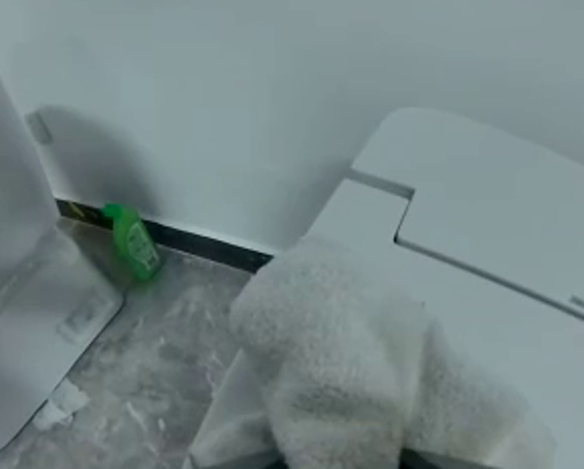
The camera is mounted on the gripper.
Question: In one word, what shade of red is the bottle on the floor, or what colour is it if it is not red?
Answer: Green

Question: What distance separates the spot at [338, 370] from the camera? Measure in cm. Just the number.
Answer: 9.3

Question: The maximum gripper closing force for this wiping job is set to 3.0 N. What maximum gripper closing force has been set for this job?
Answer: The maximum gripper closing force is set to 3.0 N.

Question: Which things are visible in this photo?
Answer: A pale fluffy cloth, a green bottle, a smooth white fixture with a lid, a white wall with a dark skirting strip, and a grey marbled floor are visible.

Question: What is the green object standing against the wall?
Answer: A plastic bottle

